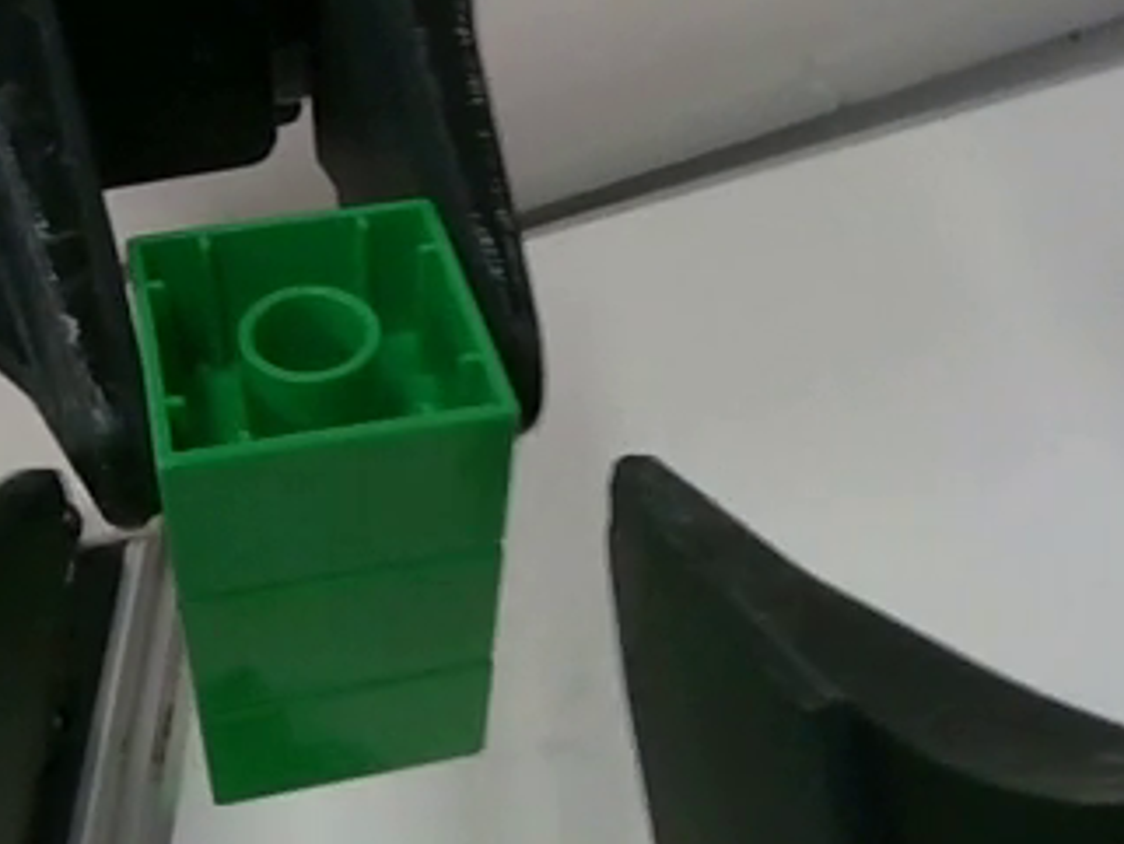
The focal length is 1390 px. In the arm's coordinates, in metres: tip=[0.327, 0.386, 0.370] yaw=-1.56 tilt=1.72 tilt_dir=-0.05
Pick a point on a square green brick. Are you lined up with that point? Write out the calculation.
Square green brick: at (400, 723)
Going straight down, the gripper lands at: (340, 490)
Gap right in the picture ≈ -0.001 m
Gap up in the picture ≈ -0.016 m
Picture right, in the arm's axes = (cos(yaw), sin(yaw)) = (cos(-1.56), sin(-1.56)) = (0.011, -1.000)
Picture up, in the arm's axes = (-sin(yaw), cos(yaw)) = (1.000, 0.011)
Move = gap right × picture right + gap up × picture up = -0.001 × (0.011, -1.000) + (-0.016) × (1.000, 0.011) = (-0.016, 0.001) m
Target = tip + move = (0.327, 0.386) + (-0.016, 0.001) = (0.311, 0.387) m
Length of the move = √((-0.016)² + 0.001²) = 0.016 m
Lined up (within 0.02 m)? 0.016 < 0.02, so yes
